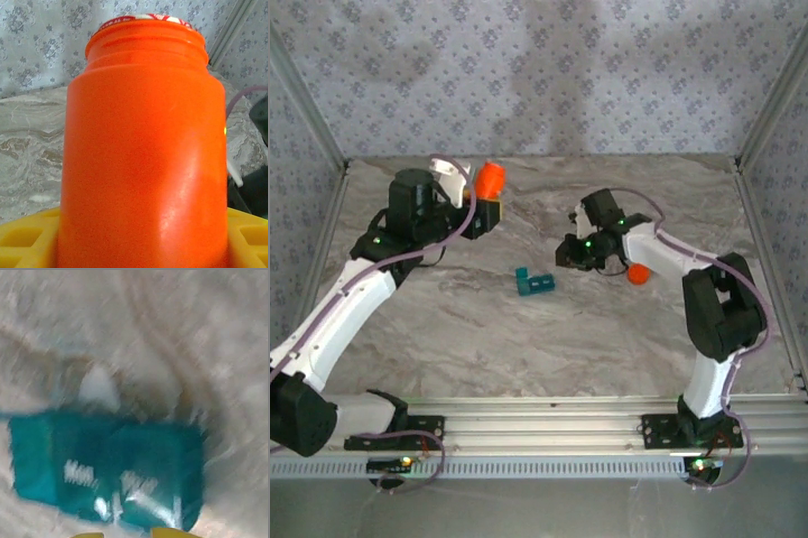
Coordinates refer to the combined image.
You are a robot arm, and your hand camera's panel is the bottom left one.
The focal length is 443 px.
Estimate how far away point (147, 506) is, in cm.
15.7
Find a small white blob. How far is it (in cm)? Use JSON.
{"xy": [98, 387], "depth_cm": 19.3}
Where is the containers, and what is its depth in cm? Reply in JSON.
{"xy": [104, 468], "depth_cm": 16.6}
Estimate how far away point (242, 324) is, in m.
0.154
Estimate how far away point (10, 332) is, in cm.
21.9
